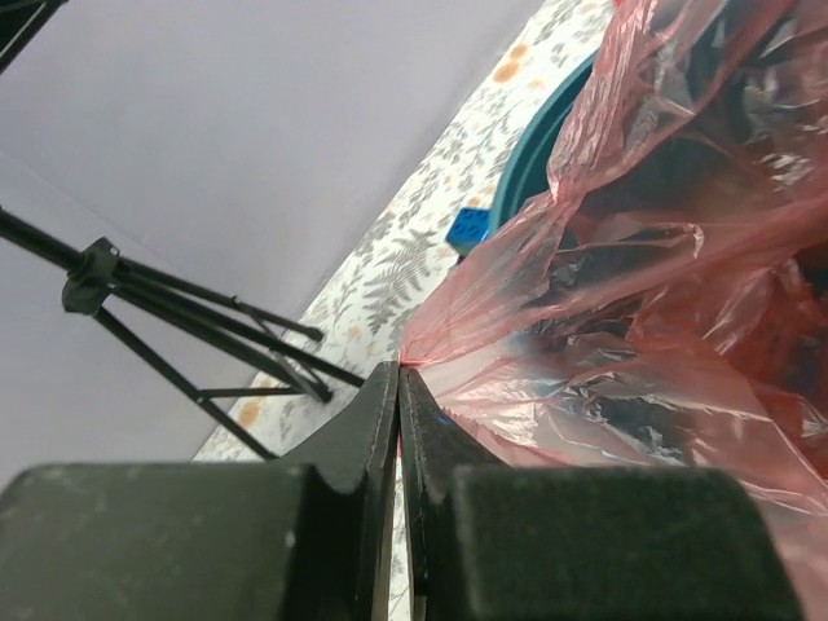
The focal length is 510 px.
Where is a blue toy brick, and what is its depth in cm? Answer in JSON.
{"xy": [470, 229], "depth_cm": 44.9}
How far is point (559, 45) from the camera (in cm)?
69.5
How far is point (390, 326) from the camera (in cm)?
62.8
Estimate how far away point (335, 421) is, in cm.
9.8
